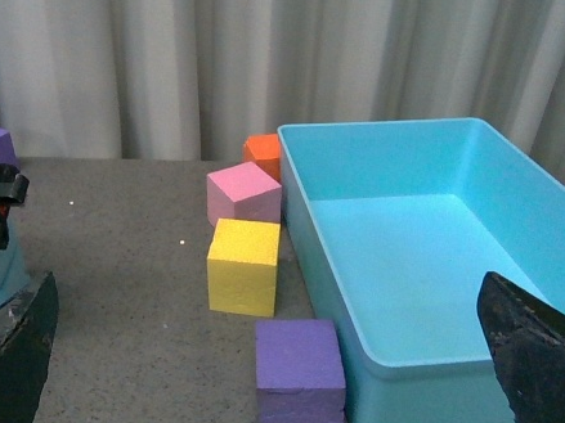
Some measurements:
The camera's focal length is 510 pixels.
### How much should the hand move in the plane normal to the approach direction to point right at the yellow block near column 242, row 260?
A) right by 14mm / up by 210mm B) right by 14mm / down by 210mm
B) right by 14mm / down by 210mm

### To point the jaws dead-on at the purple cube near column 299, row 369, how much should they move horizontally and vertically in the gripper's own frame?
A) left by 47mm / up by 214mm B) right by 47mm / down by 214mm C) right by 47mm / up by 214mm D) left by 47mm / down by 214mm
B) right by 47mm / down by 214mm

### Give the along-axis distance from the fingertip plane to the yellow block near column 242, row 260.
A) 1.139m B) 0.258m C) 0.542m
B) 0.258m

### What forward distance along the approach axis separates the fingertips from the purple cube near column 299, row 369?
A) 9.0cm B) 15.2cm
B) 15.2cm

